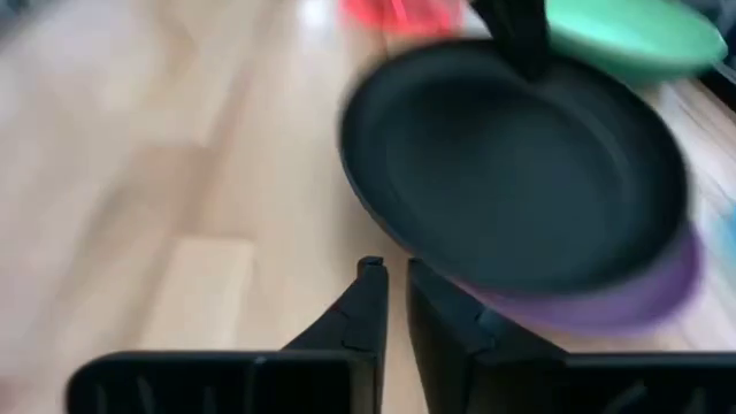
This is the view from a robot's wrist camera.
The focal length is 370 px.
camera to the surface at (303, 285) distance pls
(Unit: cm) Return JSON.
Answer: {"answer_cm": 20.1}
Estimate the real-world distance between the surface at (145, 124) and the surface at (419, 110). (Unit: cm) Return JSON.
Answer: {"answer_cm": 19.3}
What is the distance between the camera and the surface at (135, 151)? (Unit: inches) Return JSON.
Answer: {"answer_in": 9.7}
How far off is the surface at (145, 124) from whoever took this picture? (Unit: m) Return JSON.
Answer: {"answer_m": 0.264}
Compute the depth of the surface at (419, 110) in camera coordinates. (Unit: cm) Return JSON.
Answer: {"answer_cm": 24.5}
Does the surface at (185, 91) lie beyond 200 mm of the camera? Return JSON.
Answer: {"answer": true}
